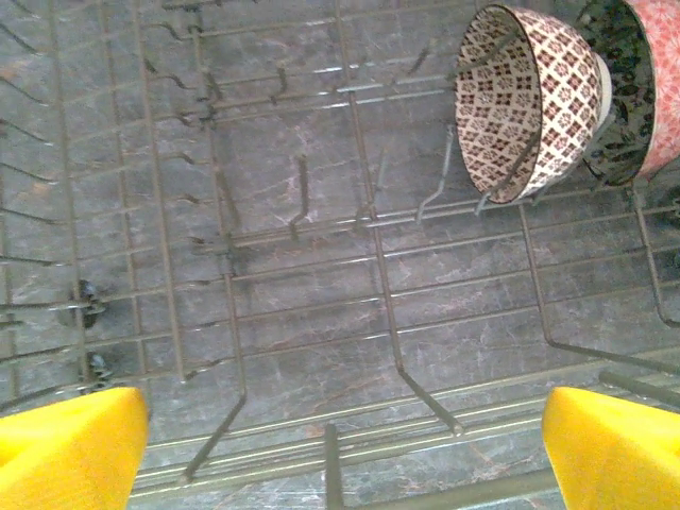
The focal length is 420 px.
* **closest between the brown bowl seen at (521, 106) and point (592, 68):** point (592, 68)
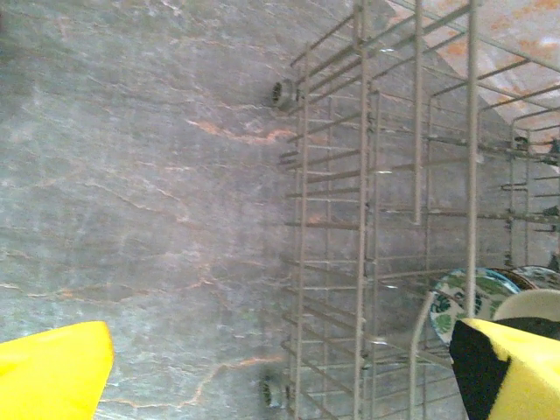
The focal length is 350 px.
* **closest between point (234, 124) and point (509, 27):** point (234, 124)
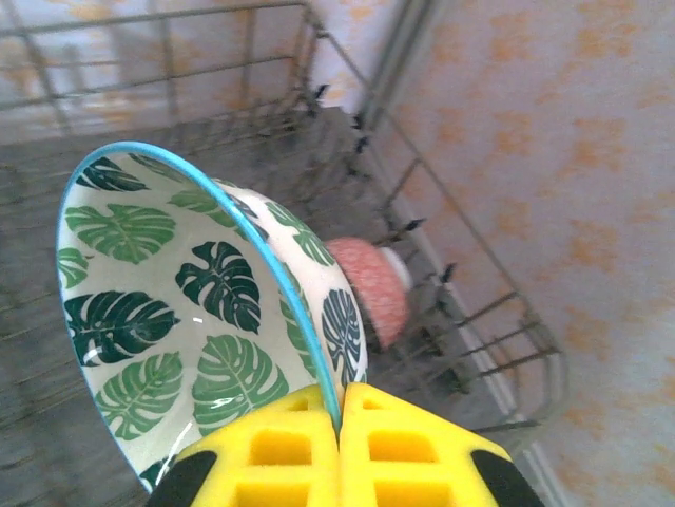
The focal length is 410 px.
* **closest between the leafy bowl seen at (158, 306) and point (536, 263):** leafy bowl seen at (158, 306)
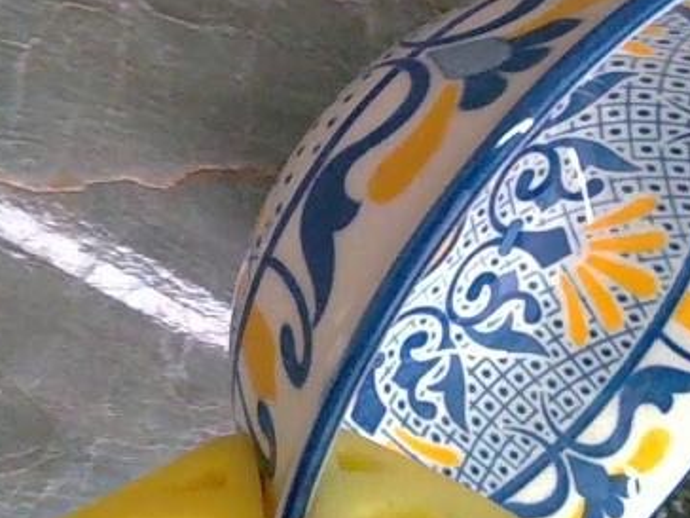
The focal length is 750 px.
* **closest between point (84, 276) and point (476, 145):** point (476, 145)
